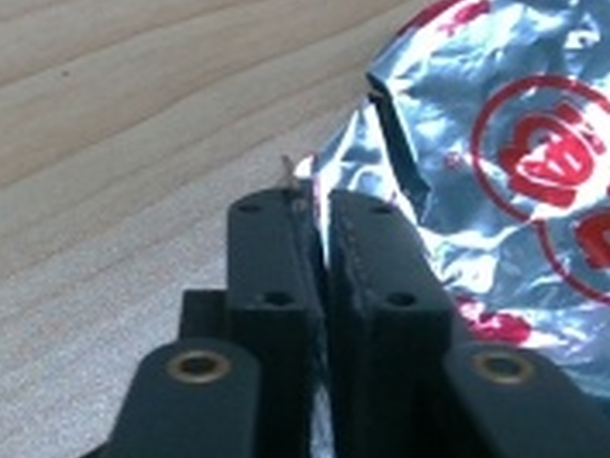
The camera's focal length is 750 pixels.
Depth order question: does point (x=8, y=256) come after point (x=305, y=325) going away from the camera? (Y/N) Y
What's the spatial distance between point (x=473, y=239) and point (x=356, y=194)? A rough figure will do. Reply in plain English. Just about 2 cm.
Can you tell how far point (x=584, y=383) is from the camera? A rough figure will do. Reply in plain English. 9 cm.
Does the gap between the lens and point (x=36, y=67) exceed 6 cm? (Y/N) Y
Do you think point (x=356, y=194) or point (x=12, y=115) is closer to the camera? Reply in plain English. Point (x=356, y=194), by the look of it.
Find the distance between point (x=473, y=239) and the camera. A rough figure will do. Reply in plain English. I'd say 10 cm.
